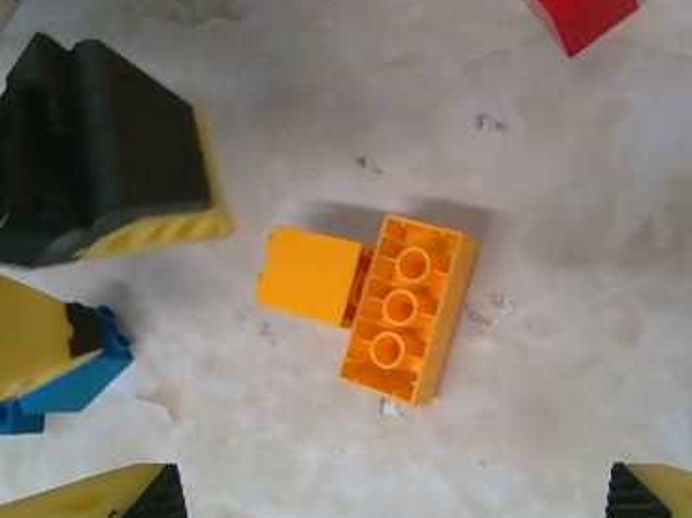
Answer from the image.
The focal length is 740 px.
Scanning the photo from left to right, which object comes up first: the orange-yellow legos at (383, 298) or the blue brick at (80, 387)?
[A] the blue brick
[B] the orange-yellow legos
[A]
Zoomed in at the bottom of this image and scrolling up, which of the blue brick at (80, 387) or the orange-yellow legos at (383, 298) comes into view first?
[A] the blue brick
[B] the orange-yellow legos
[A]
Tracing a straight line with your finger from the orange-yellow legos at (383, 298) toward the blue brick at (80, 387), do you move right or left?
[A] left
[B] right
[A]
